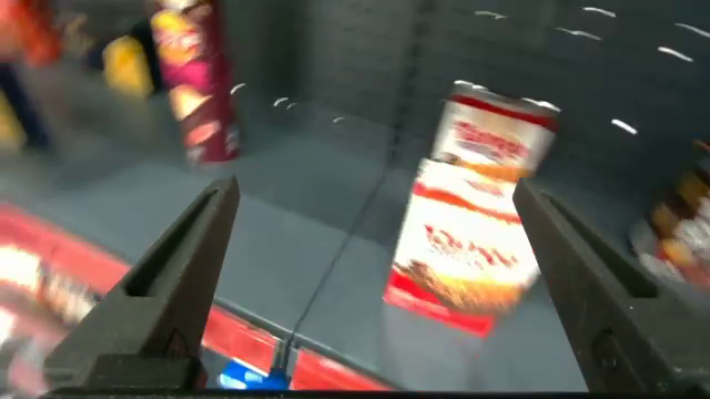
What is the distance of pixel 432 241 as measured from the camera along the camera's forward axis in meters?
0.266

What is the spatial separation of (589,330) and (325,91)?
44.1 centimetres

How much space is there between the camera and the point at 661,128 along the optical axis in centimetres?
35.3

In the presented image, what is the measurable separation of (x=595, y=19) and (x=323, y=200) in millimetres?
316

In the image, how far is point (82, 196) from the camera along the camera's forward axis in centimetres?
39.2

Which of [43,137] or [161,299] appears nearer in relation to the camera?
[161,299]

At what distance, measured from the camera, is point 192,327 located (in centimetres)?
8.5

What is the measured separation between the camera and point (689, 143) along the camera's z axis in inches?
13.93

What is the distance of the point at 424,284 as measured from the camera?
0.299m

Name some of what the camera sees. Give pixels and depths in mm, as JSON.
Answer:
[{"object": "wafer box", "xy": [472, 238], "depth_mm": 253}]

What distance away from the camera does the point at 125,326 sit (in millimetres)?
68

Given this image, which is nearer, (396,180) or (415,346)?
(415,346)

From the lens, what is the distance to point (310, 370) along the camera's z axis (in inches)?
11.82

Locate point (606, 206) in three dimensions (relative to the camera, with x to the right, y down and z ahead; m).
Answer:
(0.304, 0.010, 0.428)

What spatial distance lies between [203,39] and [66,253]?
259 mm

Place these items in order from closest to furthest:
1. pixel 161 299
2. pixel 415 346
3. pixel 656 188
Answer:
1. pixel 161 299
2. pixel 415 346
3. pixel 656 188

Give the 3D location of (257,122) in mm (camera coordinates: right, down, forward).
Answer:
(-136, -109, 518)

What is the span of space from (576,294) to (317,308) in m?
0.262
